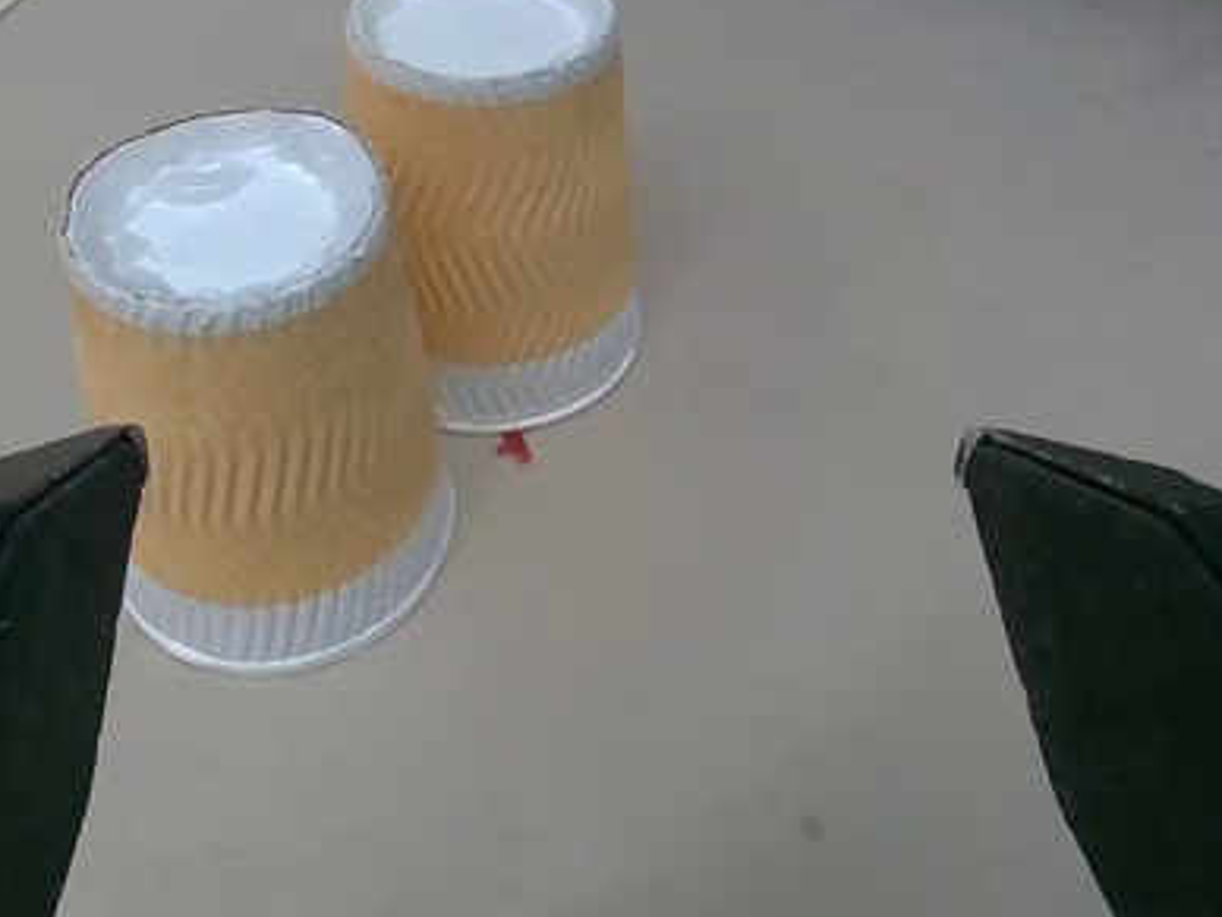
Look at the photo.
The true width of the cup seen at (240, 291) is 5.6 cm.
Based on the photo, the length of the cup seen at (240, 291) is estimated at 10.4 cm.
